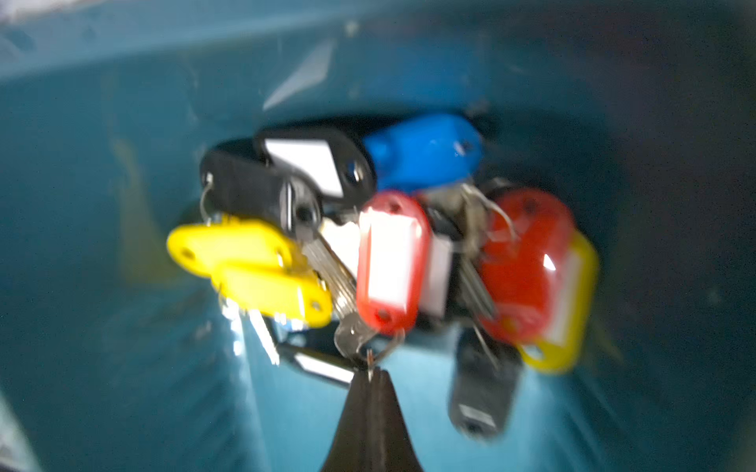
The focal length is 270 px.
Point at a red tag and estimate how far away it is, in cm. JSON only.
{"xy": [395, 228], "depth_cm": 7.8}
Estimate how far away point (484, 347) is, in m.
0.09
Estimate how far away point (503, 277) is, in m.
0.08
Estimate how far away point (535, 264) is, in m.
0.07
